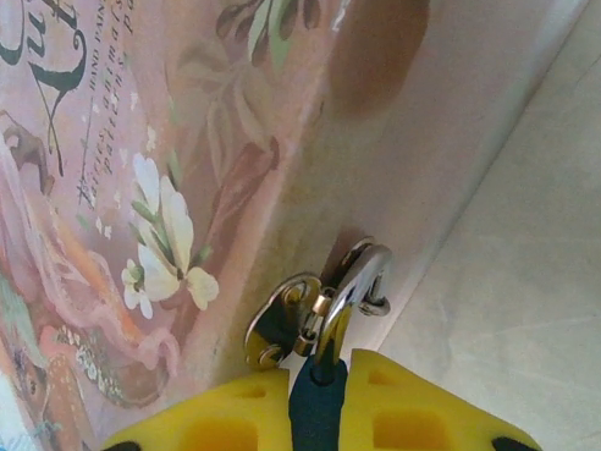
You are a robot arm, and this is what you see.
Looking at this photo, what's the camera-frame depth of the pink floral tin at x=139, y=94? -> 3.6 in
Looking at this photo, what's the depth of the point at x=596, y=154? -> 4.4 in
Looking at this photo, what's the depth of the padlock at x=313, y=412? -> 3.1 in
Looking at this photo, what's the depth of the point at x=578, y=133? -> 4.5 in
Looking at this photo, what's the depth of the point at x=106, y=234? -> 4.3 in
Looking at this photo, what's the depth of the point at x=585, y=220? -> 4.6 in
